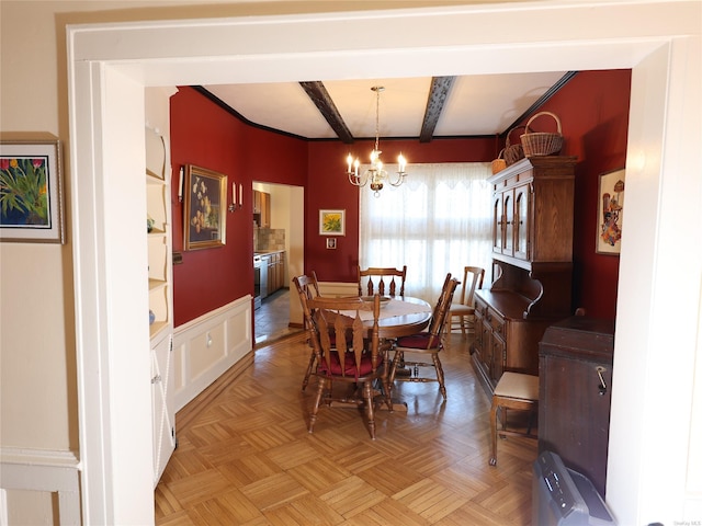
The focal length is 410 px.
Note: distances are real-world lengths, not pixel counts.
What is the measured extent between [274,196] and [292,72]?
28.4 ft

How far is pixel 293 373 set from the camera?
4.21 metres

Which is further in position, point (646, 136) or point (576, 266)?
point (576, 266)

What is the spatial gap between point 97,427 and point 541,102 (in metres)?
4.35

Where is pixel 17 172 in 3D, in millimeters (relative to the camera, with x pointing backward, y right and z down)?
(-1268, -1036, -281)

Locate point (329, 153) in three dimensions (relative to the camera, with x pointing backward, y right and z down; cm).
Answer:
(-588, -31, -157)

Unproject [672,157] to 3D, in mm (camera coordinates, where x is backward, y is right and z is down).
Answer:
(-1085, 855, -281)

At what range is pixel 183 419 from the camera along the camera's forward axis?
3.13m

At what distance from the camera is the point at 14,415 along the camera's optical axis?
1346mm

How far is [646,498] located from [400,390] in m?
2.64

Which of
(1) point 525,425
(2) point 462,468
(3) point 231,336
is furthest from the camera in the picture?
(3) point 231,336

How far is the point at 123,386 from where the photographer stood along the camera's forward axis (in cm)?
136

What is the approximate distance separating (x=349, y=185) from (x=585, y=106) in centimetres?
331

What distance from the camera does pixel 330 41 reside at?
115 cm

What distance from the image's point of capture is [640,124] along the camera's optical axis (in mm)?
1198

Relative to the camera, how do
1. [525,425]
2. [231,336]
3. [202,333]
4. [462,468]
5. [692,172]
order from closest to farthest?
1. [692,172]
2. [462,468]
3. [525,425]
4. [202,333]
5. [231,336]

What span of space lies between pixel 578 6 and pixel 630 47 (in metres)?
0.19

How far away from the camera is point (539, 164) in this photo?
3020 millimetres

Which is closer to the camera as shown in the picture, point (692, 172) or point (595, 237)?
point (692, 172)

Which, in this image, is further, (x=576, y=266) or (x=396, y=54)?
(x=576, y=266)

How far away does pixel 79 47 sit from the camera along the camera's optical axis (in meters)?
1.21

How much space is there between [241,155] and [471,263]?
331 centimetres

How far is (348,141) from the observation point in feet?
18.6
